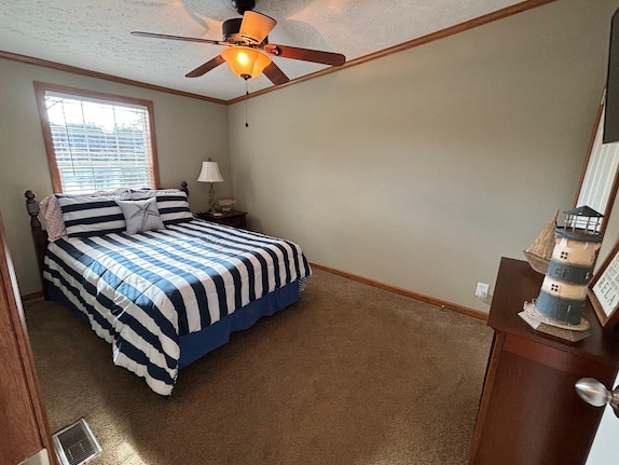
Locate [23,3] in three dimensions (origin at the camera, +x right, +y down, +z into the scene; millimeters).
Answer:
(-1793, -1432, 1621)

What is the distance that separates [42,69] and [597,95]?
4.45 metres

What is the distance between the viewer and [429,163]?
2.44 metres

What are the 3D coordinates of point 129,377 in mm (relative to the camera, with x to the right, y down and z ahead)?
(-1156, 925, 1738)

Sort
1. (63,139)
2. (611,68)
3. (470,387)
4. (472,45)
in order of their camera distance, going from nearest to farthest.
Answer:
(611,68), (470,387), (472,45), (63,139)

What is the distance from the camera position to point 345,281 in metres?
3.18

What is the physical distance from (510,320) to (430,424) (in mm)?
920

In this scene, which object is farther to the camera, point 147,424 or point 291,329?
point 291,329

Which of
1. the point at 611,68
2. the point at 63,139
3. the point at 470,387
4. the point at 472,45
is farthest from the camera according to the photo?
the point at 63,139

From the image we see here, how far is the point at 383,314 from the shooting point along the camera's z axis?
8.26 ft

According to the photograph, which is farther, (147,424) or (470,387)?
(470,387)

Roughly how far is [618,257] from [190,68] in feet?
11.1

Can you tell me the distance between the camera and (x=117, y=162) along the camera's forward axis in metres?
3.07

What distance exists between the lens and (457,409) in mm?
1595

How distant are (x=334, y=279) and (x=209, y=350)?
1.70m

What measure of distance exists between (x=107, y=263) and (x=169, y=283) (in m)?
0.67

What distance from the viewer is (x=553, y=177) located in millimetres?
1967

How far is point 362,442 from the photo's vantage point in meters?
1.40

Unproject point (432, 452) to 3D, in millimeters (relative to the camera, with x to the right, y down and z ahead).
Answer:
(600, 1071, 1369)

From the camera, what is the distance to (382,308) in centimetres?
262

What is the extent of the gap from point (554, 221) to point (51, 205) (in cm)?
371

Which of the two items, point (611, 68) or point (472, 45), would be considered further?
point (472, 45)

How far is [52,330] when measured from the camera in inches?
84.4
